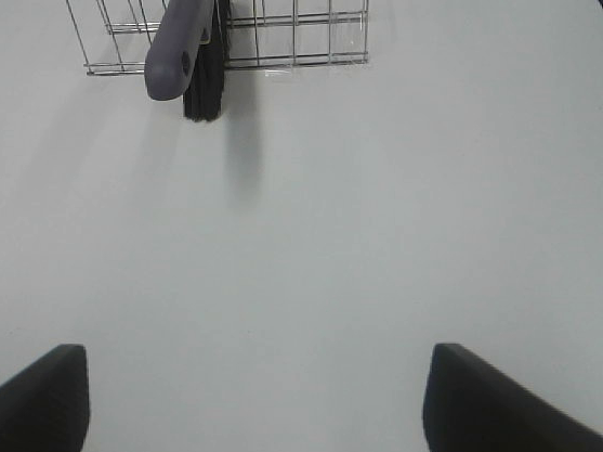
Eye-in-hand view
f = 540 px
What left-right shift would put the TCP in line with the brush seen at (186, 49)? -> Maybe 0.041 m to the left.
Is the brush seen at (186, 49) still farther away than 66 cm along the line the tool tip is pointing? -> No
